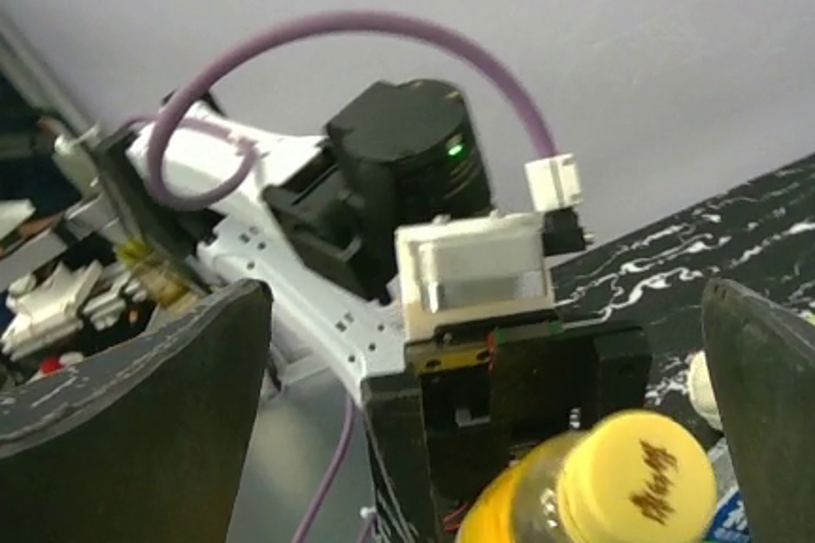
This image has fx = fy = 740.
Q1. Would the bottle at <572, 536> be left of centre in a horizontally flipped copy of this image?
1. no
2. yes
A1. 2

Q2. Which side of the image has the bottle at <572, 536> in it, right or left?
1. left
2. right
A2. 2

